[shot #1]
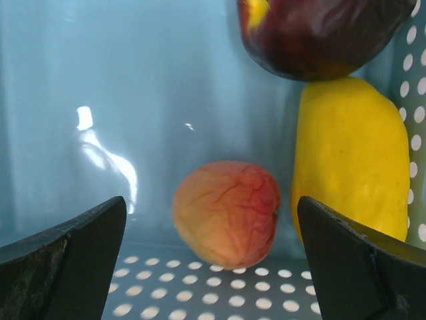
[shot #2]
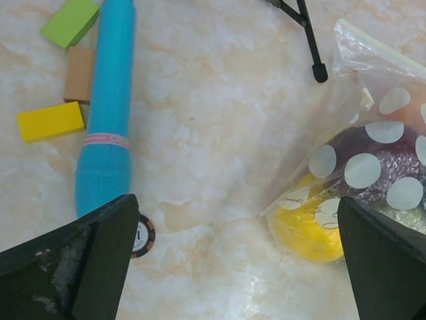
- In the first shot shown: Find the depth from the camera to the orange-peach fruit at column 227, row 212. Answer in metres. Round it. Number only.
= 0.15
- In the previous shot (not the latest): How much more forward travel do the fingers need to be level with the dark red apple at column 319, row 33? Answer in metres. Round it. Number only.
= 0.05
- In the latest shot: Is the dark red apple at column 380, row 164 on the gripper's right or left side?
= right
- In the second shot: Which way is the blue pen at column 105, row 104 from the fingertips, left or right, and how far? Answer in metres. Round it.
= left 0.11
